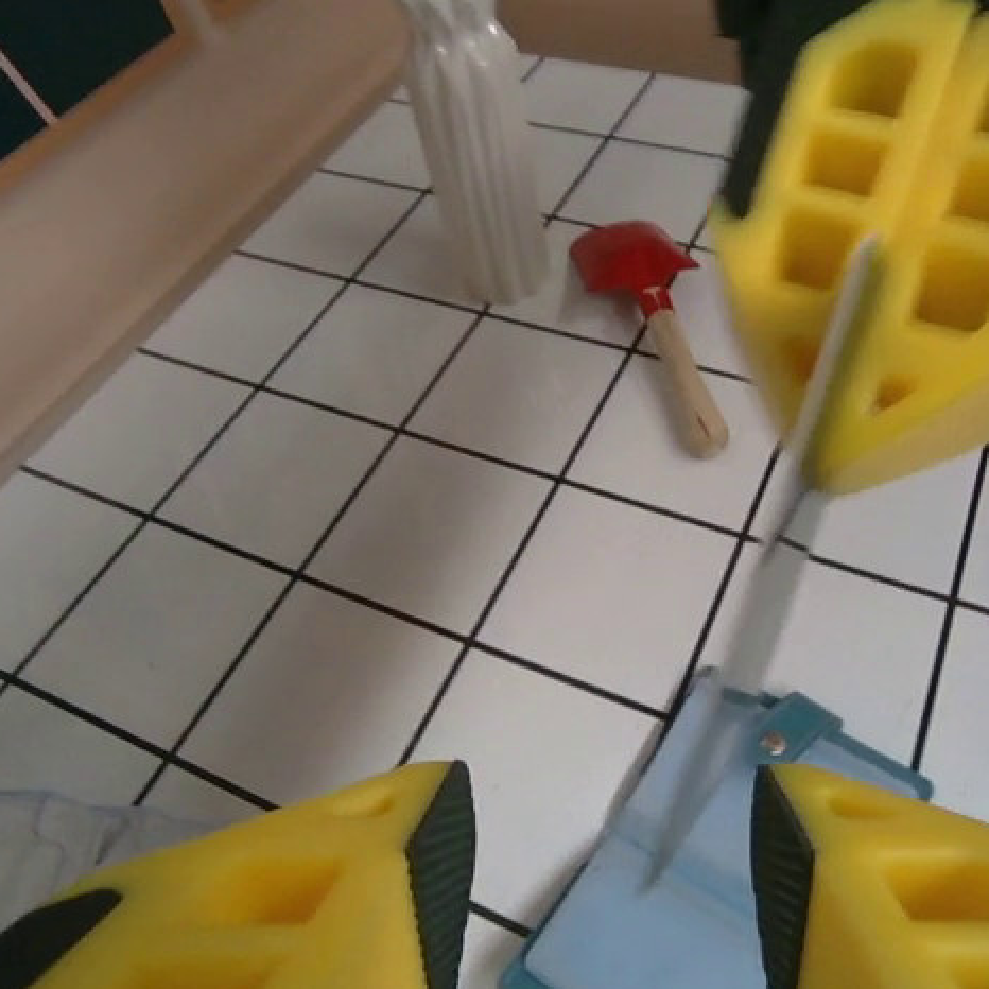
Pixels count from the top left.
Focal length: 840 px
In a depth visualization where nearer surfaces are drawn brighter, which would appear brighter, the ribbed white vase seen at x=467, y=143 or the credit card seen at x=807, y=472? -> The credit card
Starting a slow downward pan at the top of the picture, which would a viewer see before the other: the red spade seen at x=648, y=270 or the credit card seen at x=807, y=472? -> The red spade
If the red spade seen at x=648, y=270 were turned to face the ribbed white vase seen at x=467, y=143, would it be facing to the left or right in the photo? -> Left
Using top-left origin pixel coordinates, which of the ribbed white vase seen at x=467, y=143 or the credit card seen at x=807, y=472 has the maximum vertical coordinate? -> The credit card
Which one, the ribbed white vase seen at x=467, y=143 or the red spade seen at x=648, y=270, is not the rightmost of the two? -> The ribbed white vase
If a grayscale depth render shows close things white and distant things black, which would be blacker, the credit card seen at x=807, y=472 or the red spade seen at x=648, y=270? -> The red spade
